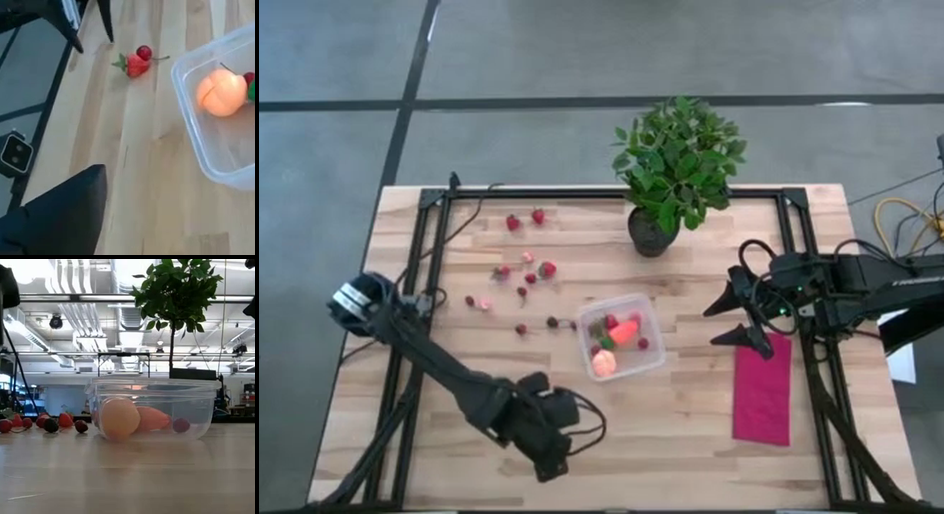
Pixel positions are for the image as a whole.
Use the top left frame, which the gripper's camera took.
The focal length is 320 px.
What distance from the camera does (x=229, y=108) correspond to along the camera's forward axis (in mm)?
328

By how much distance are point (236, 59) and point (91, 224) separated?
306 mm

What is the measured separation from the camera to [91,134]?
1.503 feet

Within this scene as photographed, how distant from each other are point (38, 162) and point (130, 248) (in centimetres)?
21.1

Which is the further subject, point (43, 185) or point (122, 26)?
point (122, 26)

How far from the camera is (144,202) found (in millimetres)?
350

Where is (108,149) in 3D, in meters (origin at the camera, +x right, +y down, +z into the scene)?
(-0.024, 0.029, 0.424)

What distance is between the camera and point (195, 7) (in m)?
0.52

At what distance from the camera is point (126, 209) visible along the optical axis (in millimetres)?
356

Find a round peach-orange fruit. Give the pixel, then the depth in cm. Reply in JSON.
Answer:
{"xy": [222, 92], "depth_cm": 32.4}

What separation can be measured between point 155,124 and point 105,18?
0.15m

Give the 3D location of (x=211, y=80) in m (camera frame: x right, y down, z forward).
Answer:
(0.091, -0.051, 0.335)

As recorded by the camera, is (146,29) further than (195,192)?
Yes

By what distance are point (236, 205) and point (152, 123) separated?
160 mm

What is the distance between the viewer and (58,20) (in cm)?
39.3

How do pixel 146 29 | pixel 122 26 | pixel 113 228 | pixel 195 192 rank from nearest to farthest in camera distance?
pixel 195 192 < pixel 113 228 < pixel 146 29 < pixel 122 26

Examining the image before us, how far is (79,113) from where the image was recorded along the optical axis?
19.66 inches

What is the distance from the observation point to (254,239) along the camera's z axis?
0.27 metres
